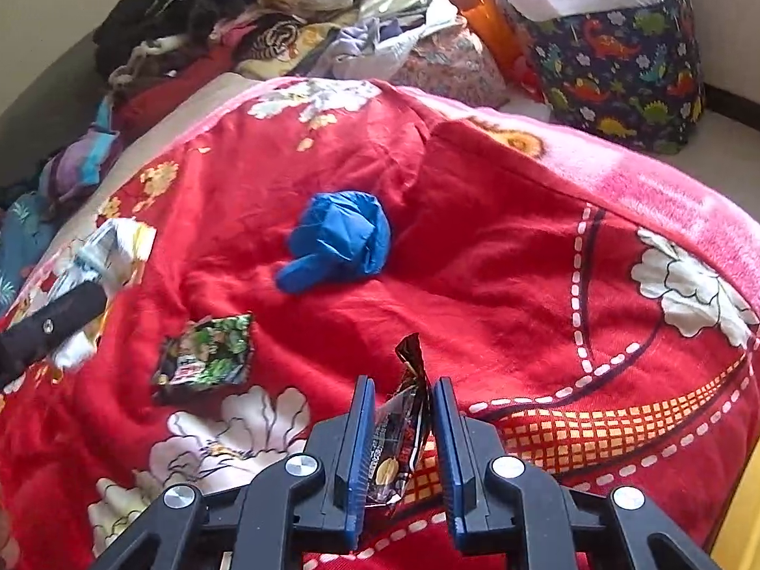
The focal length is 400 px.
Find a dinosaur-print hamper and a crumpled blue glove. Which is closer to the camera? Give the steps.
Dinosaur-print hamper: at (621, 47), depth ≈ 71.4 cm
Crumpled blue glove: at (342, 242), depth ≈ 21.3 cm
Compare the depths: 21.3 < 71.4
Answer: crumpled blue glove
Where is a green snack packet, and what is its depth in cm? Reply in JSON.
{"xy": [209, 349], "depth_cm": 20.8}
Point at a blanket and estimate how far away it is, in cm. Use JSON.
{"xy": [504, 268], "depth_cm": 19.5}
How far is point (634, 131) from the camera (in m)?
0.897
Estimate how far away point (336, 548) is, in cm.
6.5
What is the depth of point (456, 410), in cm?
10.0
